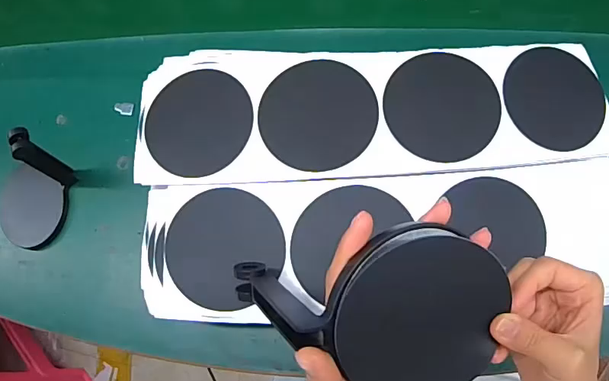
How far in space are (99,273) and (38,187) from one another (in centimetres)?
12.6

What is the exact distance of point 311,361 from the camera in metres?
0.21

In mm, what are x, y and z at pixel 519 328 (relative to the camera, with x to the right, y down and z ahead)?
(115, 79, 230)

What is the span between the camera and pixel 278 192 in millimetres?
359

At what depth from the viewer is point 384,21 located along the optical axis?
0.48m

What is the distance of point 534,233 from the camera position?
0.33 m

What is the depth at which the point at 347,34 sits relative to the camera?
474 mm

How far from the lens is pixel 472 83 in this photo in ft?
1.16

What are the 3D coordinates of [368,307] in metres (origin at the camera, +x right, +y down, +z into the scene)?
(0.030, 0.057, 0.220)

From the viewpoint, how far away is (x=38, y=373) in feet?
3.19

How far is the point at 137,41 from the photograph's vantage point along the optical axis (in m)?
0.51

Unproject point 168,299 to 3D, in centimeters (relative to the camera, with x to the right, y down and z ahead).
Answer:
(-10.6, 8.8, 35.2)

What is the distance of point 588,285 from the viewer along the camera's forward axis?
240 millimetres
